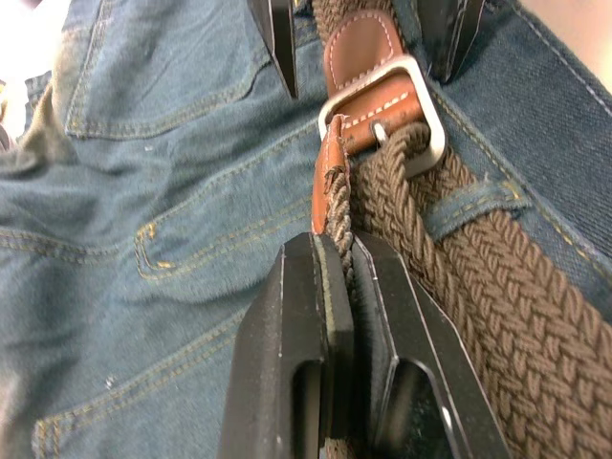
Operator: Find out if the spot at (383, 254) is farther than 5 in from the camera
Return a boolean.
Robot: false
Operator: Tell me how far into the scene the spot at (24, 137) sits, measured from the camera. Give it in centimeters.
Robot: around 23.5 cm
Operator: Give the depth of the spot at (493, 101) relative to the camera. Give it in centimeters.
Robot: around 11.8 cm
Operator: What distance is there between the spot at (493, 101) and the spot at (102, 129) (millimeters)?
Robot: around 211 mm
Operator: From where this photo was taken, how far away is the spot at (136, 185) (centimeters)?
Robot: around 19.7 cm
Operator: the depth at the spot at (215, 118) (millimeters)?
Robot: around 164 mm
